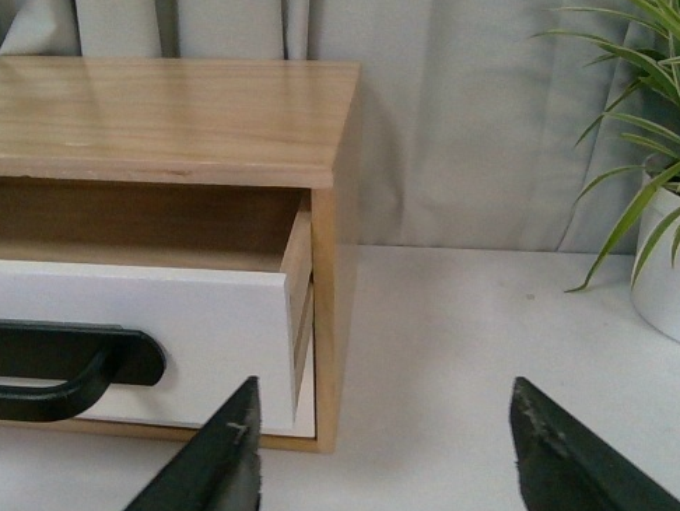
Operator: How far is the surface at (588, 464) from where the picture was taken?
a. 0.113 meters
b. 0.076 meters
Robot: b. 0.076 meters
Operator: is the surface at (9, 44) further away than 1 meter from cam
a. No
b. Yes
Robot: a. No
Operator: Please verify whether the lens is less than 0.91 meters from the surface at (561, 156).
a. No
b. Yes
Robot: b. Yes
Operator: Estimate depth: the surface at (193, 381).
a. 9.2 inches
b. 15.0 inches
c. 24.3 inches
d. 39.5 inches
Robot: a. 9.2 inches
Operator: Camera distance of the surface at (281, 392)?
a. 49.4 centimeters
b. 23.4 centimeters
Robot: b. 23.4 centimeters
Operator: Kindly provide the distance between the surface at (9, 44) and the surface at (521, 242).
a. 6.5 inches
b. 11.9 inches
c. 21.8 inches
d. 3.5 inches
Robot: c. 21.8 inches
